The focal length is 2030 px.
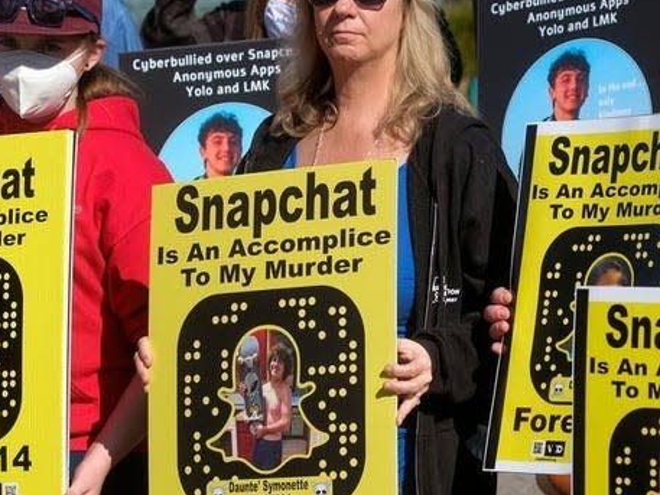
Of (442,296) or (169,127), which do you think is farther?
(169,127)

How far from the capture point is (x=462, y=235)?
13.9 feet

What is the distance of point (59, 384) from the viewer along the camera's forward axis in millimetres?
4186

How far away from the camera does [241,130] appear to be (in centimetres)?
652

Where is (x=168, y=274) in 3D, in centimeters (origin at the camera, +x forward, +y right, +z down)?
(415, -33, 6)

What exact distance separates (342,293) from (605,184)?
0.61 metres

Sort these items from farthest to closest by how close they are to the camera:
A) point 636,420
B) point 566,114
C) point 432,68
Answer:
1. point 566,114
2. point 432,68
3. point 636,420

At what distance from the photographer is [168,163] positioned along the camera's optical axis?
645 cm

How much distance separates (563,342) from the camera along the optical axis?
4.14 metres

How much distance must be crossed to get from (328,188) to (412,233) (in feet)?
0.89

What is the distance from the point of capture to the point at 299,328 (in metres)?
4.02

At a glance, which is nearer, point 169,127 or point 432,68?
point 432,68

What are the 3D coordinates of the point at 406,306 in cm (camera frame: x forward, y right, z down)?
(422, 16, 12)

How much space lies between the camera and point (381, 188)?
3.95m

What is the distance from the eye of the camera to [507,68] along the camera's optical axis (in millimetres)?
6392

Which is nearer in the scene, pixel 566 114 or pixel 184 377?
pixel 184 377

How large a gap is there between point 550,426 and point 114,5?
326 cm

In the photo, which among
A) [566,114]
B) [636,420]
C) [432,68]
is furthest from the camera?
[566,114]

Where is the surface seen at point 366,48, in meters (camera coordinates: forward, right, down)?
(4.40, 0.08, -0.43)

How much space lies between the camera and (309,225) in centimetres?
404

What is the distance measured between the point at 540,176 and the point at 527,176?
3cm

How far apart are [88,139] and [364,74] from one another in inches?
24.3

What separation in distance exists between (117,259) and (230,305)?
0.35 metres
